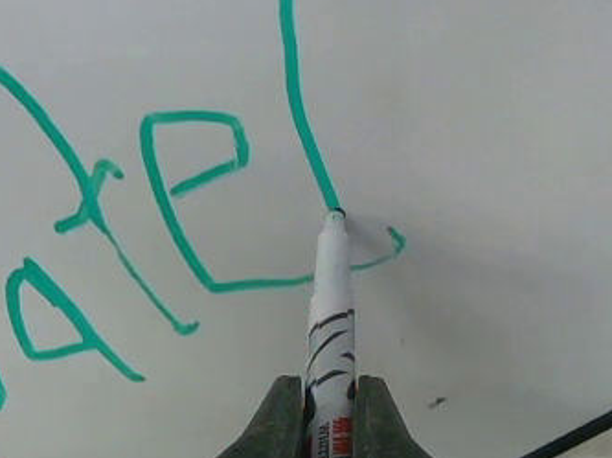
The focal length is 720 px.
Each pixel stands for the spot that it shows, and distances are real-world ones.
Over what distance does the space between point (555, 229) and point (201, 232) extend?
0.289 feet

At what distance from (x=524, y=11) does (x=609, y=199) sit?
0.168ft

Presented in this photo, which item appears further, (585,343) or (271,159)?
(585,343)

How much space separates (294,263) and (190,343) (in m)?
0.038

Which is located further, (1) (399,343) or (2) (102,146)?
(1) (399,343)

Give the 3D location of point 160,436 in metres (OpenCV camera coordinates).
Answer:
(-0.043, 0.062, 0.213)

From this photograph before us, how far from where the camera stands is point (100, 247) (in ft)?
0.601

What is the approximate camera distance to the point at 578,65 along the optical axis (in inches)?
6.22

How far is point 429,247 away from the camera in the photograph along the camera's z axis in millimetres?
180

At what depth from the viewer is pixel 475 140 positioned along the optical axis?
167mm

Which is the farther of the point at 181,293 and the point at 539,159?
the point at 181,293

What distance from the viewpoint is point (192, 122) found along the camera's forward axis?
0.551 ft

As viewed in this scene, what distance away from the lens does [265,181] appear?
17.4 centimetres

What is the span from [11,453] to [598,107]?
189mm

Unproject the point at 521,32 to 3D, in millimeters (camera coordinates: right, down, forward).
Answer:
(46, -42, 155)

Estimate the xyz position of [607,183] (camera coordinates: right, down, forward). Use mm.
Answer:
(73, -11, 170)

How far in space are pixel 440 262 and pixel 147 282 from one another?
75 mm

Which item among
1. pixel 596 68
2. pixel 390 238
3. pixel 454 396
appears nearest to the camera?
pixel 596 68

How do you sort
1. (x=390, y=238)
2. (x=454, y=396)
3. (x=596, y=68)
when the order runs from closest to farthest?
1. (x=596, y=68)
2. (x=390, y=238)
3. (x=454, y=396)

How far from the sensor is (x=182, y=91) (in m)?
0.165

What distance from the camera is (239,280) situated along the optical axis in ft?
0.612

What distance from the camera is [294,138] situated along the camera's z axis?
0.553 ft

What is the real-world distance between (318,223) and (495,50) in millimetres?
57
